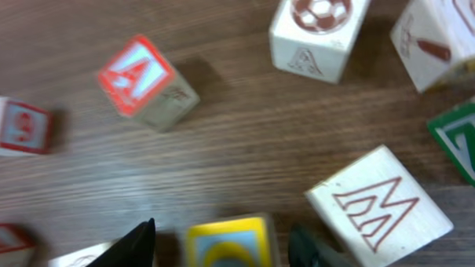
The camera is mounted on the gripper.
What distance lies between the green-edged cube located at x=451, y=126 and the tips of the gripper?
Roughly 9.3 cm.
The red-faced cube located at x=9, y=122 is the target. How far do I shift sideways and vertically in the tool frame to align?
Left 11.8 cm, up 2.2 cm.
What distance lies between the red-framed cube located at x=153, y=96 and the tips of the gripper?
Roughly 6.3 cm.
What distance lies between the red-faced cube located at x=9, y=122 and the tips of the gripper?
Roughly 13.4 cm.
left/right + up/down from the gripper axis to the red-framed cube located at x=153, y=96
Left 3.0 cm, up 4.2 cm.
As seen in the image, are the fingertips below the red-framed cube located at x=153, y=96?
Yes.
